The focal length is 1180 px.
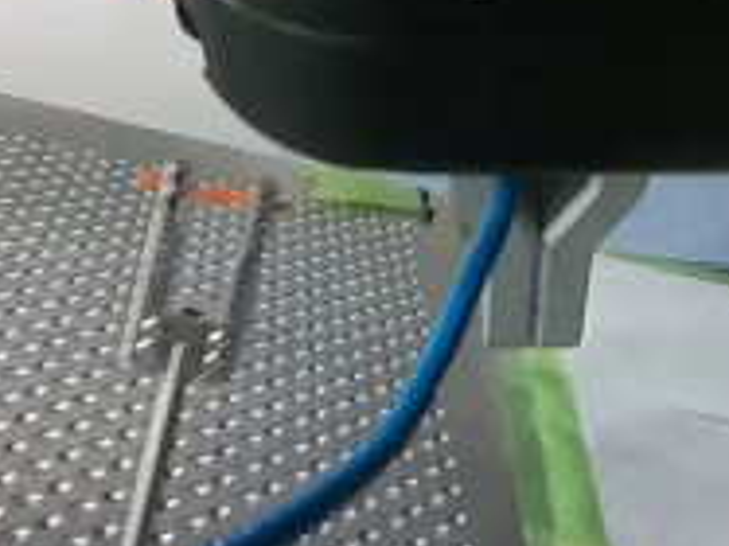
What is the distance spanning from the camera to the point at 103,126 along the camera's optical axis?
0.781m

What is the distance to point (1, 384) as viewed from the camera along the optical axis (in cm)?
50.3

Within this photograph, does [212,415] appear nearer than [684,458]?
Yes

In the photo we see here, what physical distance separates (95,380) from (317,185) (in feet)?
0.963

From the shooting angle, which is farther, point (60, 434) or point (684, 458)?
point (684, 458)

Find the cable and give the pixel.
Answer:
(387, 438)

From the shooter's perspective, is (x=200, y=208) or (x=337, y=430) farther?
(x=200, y=208)

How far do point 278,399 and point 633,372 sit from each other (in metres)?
0.233

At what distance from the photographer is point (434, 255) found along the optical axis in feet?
2.422

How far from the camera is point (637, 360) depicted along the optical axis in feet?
2.262

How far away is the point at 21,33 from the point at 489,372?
794 millimetres

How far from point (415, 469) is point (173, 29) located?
32.31 inches

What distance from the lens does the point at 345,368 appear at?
0.586 meters

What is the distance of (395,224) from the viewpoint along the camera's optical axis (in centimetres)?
76.5

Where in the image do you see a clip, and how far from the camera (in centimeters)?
(189,329), 34.2 centimeters

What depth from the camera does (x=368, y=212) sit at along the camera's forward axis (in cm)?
76.9

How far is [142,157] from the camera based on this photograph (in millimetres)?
750

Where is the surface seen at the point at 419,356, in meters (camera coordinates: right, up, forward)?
(0.028, -0.044, 0.616)

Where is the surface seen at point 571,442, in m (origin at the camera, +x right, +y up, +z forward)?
(0.101, -0.083, 0.577)
